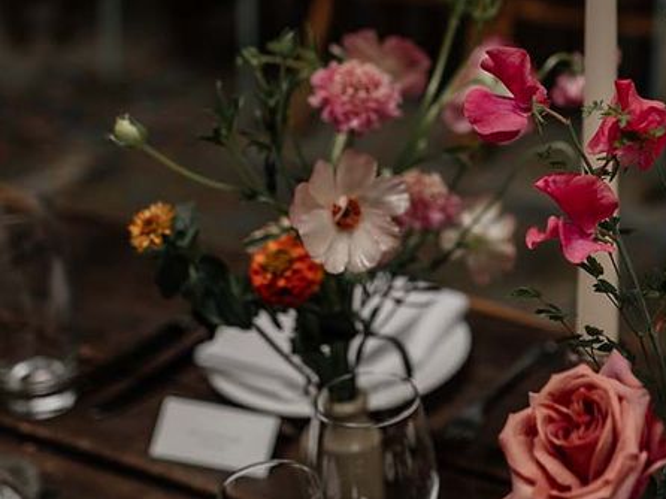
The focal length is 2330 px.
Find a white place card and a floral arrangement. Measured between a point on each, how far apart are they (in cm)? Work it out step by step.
White place card: pixel (212, 435), depth ~ 161.1 cm
Floral arrangement: pixel (638, 393), depth ~ 109.6 cm
Difference across the image ~ 28.1 cm
Depth difference = 161.1 - 109.6 = 51.5 cm
Straight-line distance = sqrt(difference across the image**2 + depth difference**2) = sqrt(28.1**2 + 51.5**2) = 58.7 cm
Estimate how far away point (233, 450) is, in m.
1.60
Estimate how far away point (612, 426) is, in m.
1.09
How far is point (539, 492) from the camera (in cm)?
108.7
